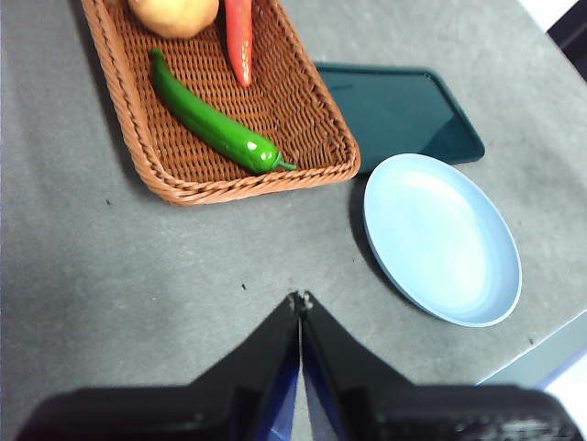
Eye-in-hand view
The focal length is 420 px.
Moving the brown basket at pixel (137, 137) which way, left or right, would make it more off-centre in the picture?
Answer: left
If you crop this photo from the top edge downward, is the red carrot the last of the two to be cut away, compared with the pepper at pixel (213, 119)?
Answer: no
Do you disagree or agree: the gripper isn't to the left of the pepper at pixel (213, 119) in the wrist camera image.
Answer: agree
